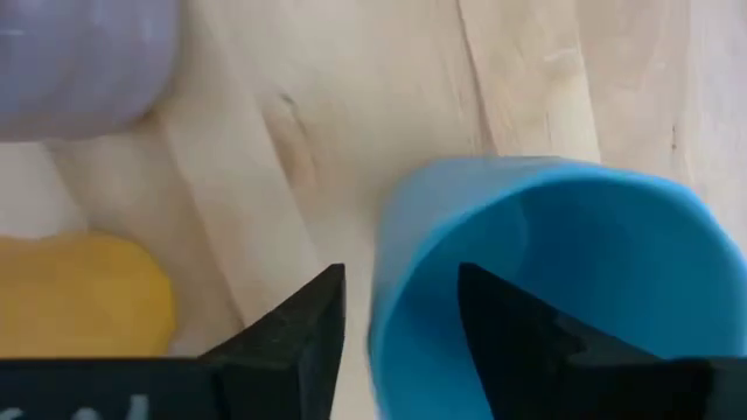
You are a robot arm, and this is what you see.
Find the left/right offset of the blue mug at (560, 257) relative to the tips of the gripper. 5.6 cm to the right
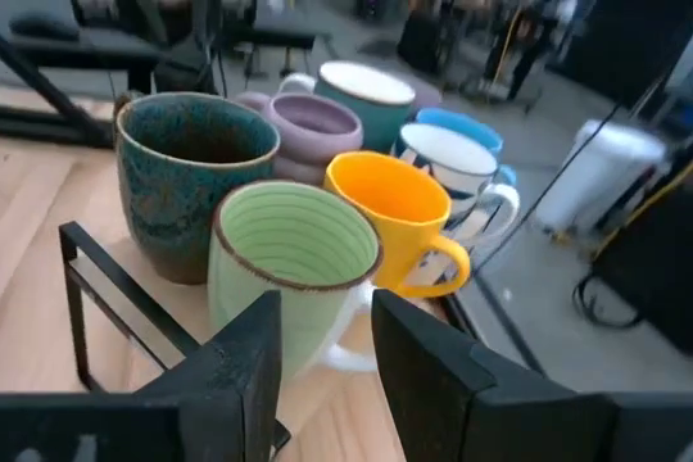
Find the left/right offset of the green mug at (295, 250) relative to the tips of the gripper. 0.9 cm to the left
